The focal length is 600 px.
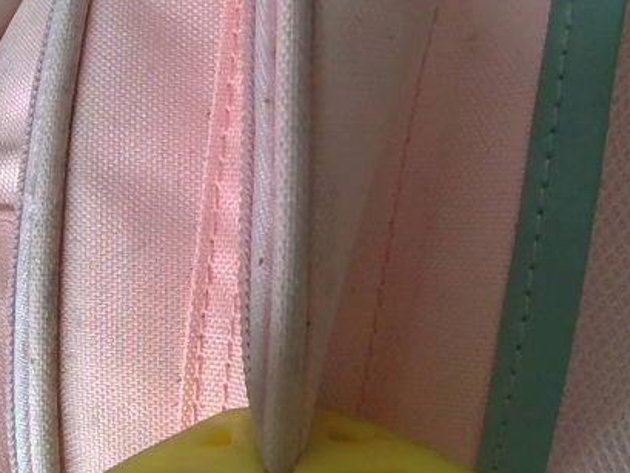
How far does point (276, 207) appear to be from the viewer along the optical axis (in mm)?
80

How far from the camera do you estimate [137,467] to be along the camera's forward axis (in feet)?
0.236

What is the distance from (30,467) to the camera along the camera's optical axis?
0.100 m

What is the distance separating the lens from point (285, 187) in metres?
0.079

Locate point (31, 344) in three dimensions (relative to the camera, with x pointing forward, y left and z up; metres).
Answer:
(0.097, 0.047, -0.018)

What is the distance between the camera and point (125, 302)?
0.100m

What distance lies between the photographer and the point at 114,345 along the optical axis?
100mm

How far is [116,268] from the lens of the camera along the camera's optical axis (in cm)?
10.0

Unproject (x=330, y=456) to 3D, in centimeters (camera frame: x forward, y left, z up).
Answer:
(7.5, -0.2, -2.7)

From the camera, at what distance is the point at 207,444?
7.8 cm

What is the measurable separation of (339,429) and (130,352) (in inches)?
1.54

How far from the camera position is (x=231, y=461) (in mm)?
74

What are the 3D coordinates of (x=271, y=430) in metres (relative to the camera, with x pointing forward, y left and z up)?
(0.078, 0.006, -0.025)
